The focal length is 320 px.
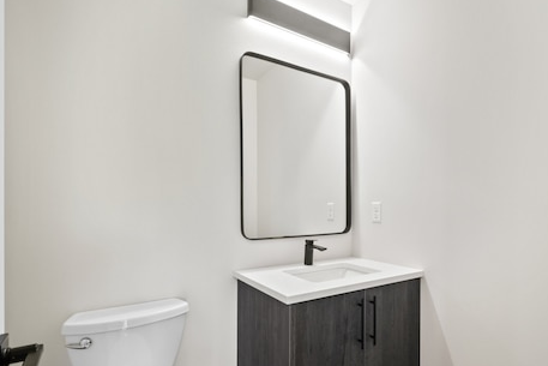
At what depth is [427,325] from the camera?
1.59m

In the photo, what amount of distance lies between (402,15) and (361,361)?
1.90m

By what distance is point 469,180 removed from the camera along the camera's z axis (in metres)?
1.44

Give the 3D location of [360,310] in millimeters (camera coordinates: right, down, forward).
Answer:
(409, 597, 1429)

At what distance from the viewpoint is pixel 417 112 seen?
1734mm

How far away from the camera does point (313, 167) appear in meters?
2.12

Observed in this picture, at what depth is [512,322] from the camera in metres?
1.22

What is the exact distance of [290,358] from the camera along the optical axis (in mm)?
1263

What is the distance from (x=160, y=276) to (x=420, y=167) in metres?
1.45

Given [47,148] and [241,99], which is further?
[241,99]

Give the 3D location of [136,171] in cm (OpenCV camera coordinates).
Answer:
(-62, -5, 160)

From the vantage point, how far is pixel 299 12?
80.6 inches

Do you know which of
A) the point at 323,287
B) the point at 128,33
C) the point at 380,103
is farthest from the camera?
the point at 380,103

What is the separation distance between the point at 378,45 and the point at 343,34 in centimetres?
29

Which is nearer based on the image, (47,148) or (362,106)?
(47,148)

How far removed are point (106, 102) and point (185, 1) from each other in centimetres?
66

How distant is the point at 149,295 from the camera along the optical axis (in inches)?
62.0

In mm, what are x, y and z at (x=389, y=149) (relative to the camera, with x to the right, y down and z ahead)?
(707, -201, 1910)

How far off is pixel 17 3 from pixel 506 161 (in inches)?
81.9

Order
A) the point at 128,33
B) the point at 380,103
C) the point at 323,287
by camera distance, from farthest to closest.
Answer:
the point at 380,103 > the point at 128,33 > the point at 323,287

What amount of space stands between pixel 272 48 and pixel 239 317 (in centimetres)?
155

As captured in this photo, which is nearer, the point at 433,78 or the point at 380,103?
the point at 433,78

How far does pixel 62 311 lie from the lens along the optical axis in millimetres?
1422
